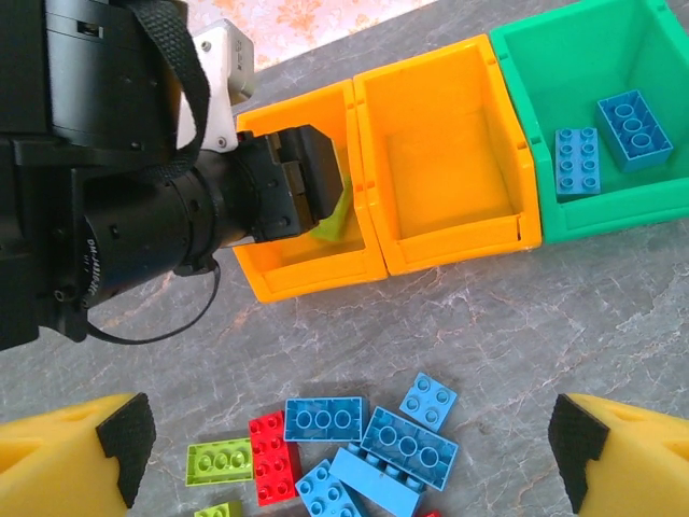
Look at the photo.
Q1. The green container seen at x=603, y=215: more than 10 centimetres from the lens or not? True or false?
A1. True.

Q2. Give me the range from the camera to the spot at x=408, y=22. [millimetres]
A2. About 506 millimetres.

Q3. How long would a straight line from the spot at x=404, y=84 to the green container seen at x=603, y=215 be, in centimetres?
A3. About 20.0 centimetres.

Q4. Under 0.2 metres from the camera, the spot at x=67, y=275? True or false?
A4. True.

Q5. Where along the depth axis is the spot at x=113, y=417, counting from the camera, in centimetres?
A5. About 7.8 centimetres.

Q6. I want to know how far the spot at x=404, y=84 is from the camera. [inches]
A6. About 15.0 inches.

